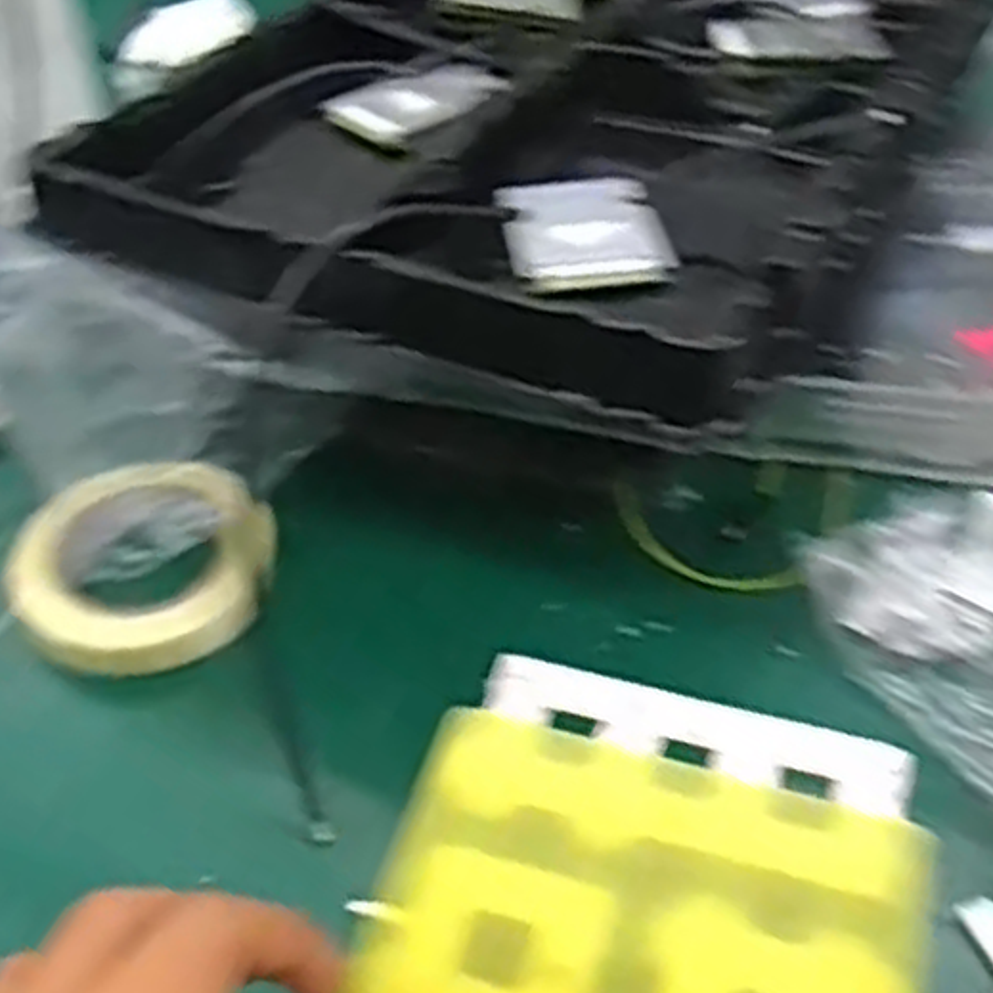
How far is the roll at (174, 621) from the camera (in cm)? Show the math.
Edges: (4, 569), (274, 569)
Physical size ~ 12.6 cm
Size in the image = 274 - 4 = 270 px
Focal length ~ 1330 px
Depth = focal length * physical size / size in the image = 1330 * 12.6 / 270 = 62.1 cm
